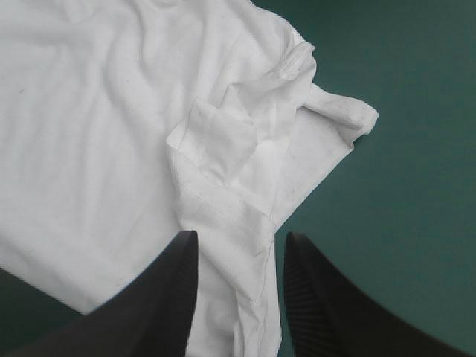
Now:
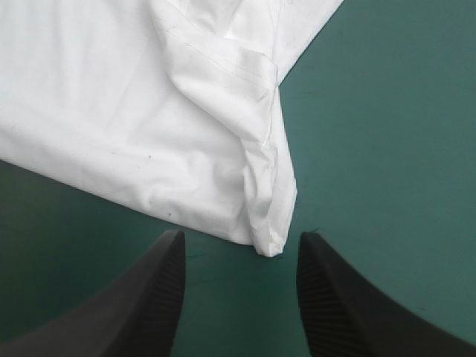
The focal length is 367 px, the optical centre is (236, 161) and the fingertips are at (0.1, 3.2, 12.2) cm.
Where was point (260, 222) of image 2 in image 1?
out of view
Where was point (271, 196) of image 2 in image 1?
out of view
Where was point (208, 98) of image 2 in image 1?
[211, 246]
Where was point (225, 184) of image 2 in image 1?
[216, 328]
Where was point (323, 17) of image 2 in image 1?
[320, 175]
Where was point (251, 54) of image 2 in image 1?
[253, 211]
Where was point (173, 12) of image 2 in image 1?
[189, 167]
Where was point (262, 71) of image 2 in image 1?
[261, 230]
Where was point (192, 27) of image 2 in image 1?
[203, 177]
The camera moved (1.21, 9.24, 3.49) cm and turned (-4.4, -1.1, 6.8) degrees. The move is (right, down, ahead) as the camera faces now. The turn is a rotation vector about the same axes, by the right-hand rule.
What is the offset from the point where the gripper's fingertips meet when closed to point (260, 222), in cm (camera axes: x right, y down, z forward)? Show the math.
In image 1: out of view, so can't triangulate
Depth: about 23.8 cm
Right of the camera = (x - centre x) * depth / focal length = (260 - 236) * 23.8 / 367 = 1.6 cm
Down from the camera = (y - centre y) * depth / focal length = (222 - 161) * 23.8 / 367 = 4.0 cm
From the fingertips = (right, down, depth) - fingertips = (1.6, 4.0, 23.8) - (0.1, 3.2, 12.2) = (1.5, 0.8, 11.6) cm
Between the fingers? no
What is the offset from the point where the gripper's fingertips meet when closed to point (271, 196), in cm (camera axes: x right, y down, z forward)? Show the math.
In image 1: out of view, so can't triangulate
Depth: about 23.1 cm
Right of the camera = (x - centre x) * depth / focal length = (271 - 236) * 23.1 / 367 = 2.2 cm
Down from the camera = (y - centre y) * depth / focal length = (196 - 161) * 23.1 / 367 = 2.2 cm
From the fingertips = (right, down, depth) - fingertips = (2.2, 2.2, 23.1) - (0.1, 3.2, 12.2) = (2.1, -1.0, 10.9) cm
Between the fingers? no
